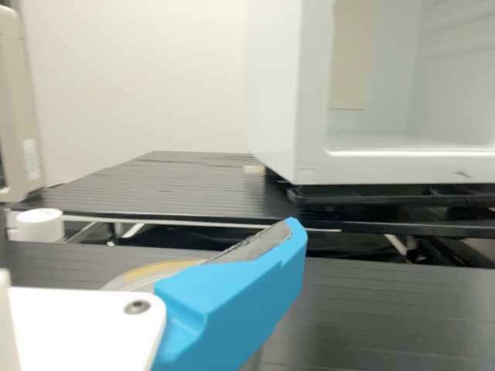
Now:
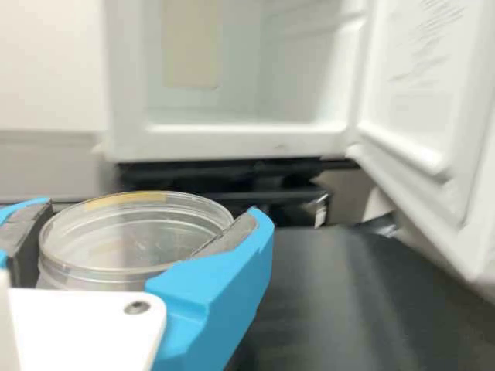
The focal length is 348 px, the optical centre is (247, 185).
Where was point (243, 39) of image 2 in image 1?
[396, 59]
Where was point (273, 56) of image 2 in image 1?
[431, 74]
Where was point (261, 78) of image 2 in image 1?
[414, 98]
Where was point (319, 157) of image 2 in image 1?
out of view
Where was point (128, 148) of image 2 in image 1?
[306, 172]
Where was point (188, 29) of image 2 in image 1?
[340, 54]
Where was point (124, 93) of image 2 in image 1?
[308, 120]
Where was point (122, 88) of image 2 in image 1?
[307, 115]
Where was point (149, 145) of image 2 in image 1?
[325, 169]
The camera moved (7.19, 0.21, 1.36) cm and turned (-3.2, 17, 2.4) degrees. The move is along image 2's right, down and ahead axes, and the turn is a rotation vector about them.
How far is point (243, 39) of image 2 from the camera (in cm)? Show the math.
In image 1: (396, 59)
Lens distortion: small
With the camera's turn undone = (396, 59) rotated by (3.2, -17, -2.4) degrees = (281, 43)
Parallax in x = 281 - 243 = 38 px
Pixels from centre = 281 - 247 = 34 px
Depth = (focal length * move right - pixels from centre * move ahead) / parallax = (348 * 7.19 - 34 * 1.36) / 38 = (2502.12 - 46.24) / 38 = 2455.88 / 38 = 64.6 cm
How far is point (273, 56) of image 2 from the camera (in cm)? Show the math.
In image 1: (431, 74)
Lens distortion: small
With the camera's turn undone = (431, 74) rotated by (3.2, -17, -2.4) degrees = (311, 59)
Parallax in x = 311 - 273 = 38 px
Pixels from centre = 311 - 247 = 64 px
Depth = (focal length * move right - pixels from centre * move ahead) / parallax = (348 * 7.19 - 64 * 1.36) / 38 = (2502.12 - 87.04) / 38 = 2415.08 / 38 = 63.6 cm
